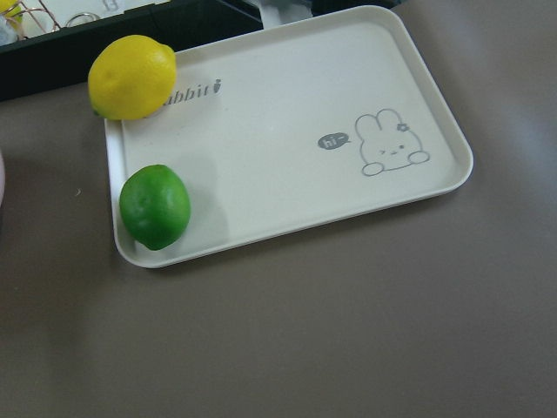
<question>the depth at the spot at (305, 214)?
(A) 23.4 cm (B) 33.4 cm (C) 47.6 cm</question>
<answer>(B) 33.4 cm</answer>
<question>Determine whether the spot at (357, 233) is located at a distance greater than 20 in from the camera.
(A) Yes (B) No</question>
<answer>(B) No</answer>
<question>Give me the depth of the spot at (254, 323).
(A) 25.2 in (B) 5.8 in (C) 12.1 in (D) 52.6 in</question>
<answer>(C) 12.1 in</answer>
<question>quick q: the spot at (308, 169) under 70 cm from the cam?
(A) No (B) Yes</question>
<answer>(B) Yes</answer>
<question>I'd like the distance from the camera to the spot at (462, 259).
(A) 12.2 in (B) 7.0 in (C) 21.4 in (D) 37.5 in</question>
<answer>(A) 12.2 in</answer>
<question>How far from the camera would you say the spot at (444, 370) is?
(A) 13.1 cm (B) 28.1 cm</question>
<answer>(B) 28.1 cm</answer>
